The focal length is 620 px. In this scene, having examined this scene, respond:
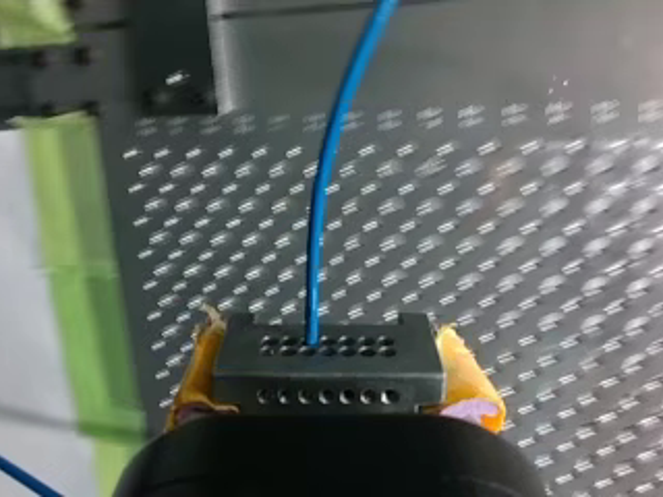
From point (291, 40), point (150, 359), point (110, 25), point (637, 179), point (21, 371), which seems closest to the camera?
point (637, 179)

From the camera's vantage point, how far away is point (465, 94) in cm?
30.7

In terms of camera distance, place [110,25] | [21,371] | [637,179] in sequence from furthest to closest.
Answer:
1. [21,371]
2. [110,25]
3. [637,179]

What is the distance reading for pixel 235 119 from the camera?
1.116 ft

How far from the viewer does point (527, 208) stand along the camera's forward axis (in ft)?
1.025

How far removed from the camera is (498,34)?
0.297 m

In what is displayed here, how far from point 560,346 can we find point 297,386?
0.253 m

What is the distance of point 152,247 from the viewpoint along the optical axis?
373 millimetres

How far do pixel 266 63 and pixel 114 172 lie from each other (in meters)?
0.114

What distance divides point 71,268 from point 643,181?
32.7 cm

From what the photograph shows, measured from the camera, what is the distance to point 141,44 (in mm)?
340

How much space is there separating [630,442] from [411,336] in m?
0.266

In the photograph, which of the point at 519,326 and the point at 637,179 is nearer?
the point at 637,179

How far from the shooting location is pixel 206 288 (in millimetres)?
371

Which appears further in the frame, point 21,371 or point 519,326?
point 21,371

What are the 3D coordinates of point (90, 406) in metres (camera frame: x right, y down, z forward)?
(-0.163, 0.107, 0.417)

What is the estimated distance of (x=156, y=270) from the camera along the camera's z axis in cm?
37.6

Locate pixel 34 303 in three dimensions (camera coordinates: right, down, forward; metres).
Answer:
(-0.196, 0.036, 0.407)

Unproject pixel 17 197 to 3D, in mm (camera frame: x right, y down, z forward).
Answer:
(-197, -32, 389)

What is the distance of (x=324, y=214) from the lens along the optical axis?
0.340 m

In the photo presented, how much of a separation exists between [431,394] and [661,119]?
9.38 inches

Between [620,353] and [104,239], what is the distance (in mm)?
297

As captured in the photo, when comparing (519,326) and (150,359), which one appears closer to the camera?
(519,326)
